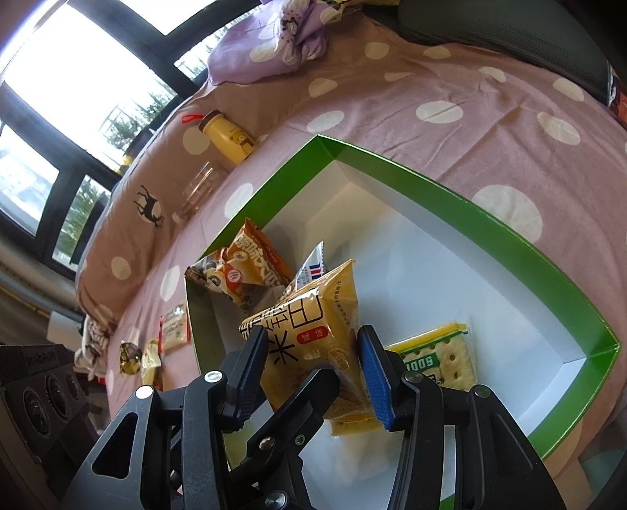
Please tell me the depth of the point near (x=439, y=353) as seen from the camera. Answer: 12.2 centimeters
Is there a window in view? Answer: Yes, at the upper left.
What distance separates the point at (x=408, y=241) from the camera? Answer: 18.4 centimeters
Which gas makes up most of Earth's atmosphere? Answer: Nitrogen
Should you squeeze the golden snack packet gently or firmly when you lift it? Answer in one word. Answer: Gently
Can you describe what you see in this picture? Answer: A black gripper reaches toward a golden snack packet in an open green box with a white interior, which holds other snacks and rests on a pinkish cloth with pale dots, near a window.
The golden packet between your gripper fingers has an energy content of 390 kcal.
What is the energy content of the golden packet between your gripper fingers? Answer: 390 kcal
